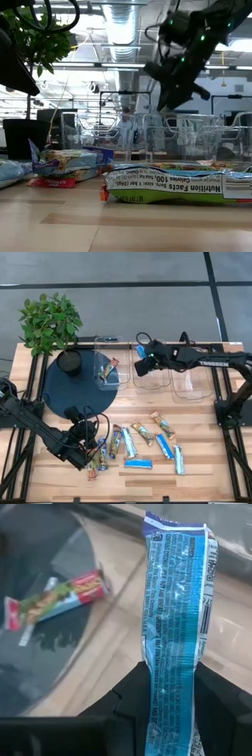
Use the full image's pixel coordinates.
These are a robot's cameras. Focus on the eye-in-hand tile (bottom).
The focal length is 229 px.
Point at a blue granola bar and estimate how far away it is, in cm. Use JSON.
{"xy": [175, 602], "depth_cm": 9.3}
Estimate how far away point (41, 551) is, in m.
0.326
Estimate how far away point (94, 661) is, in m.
0.259
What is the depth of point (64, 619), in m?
0.281
